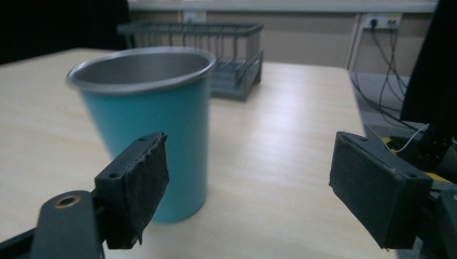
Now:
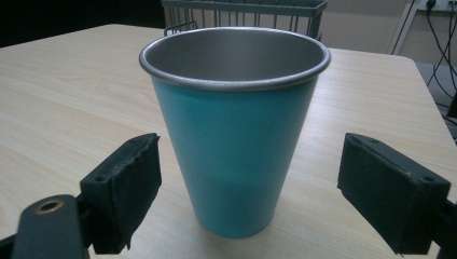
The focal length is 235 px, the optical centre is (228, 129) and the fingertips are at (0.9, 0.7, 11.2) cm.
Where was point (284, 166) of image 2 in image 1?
[203, 158]
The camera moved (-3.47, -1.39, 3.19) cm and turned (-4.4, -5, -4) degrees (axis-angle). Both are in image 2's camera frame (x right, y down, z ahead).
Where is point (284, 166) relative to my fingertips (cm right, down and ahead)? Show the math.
Same point in image 1: (203, 158)
Lens distortion: small
With the camera's turn undone = (203, 158) rotated by (4.4, 5, 4) degrees = (222, 139)
Shift in x = 222 - 284 = -62 px
Pixels from centre = 222 - 228 = -6 px
Depth = (focal length × move right - pixels from centre × move ahead) / shift = (235 × (-3.47) - (-6) × 3.19) / (-62) = (-815.45 - (-19.14)) / (-62) = -796.31 / (-62) = 12.8 cm
Right of the camera = (x - centre x) × depth / focal length = (284 - 228) × 12.8 / 235 = 3.1 cm
Down from the camera = (y - centre y) × depth / focal length = (166 - 129) × 12.8 / 235 = 2.0 cm
From the fingertips = (right, down, depth) - fingertips = (3.1, 2.0, 12.8) - (0.9, 0.7, 11.2) = (2.2, 1.3, 1.6) cm
Between the fingers? maybe
